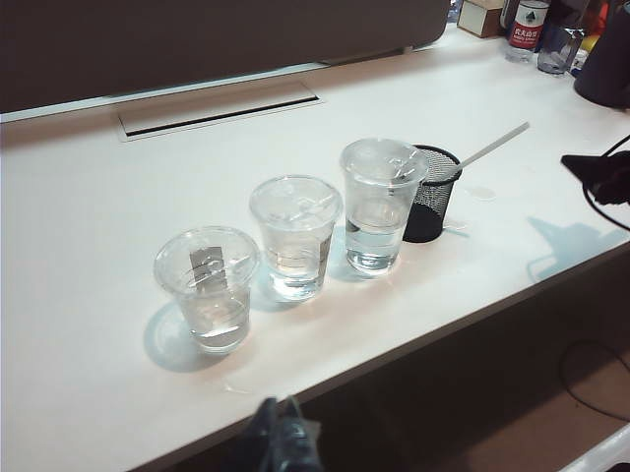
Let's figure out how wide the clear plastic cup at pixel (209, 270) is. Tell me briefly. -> Maybe 0.082 meters.
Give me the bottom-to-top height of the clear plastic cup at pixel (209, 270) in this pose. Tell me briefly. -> Its top is 0.107 meters up.
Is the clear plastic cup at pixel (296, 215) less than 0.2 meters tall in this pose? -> yep
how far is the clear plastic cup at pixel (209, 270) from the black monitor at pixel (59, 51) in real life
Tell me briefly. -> The distance is about 0.587 meters.
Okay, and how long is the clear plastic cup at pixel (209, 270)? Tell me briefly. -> It's 0.120 meters long.
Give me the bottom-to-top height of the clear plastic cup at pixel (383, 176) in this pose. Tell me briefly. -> I'd say 0.148 meters.
